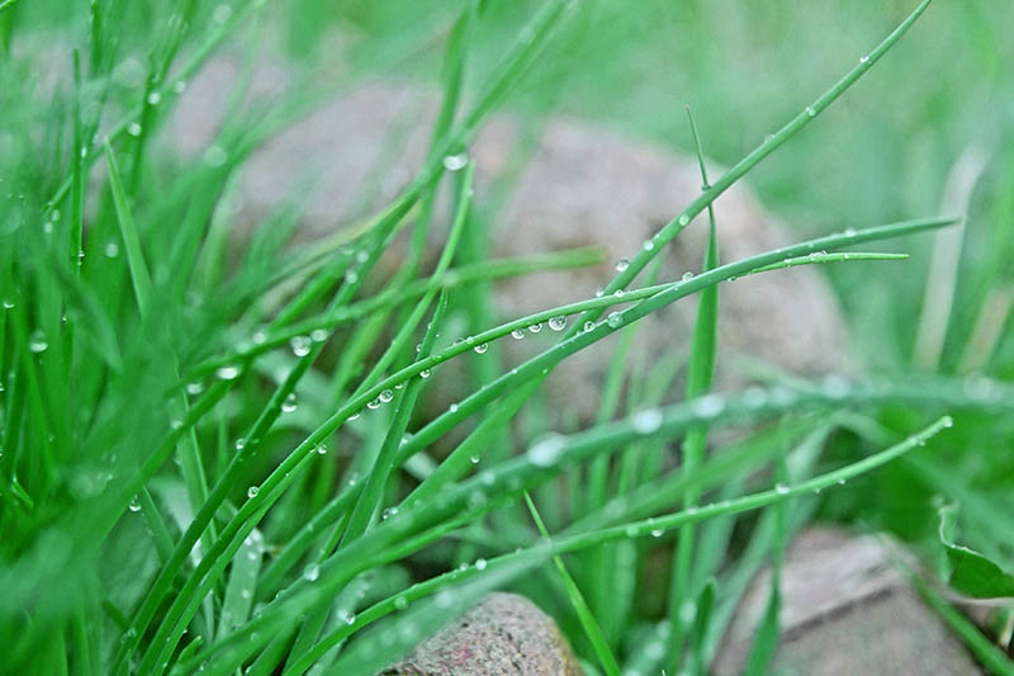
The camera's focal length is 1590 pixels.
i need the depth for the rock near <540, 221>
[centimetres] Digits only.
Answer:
49.3
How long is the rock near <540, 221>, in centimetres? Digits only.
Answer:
22.0
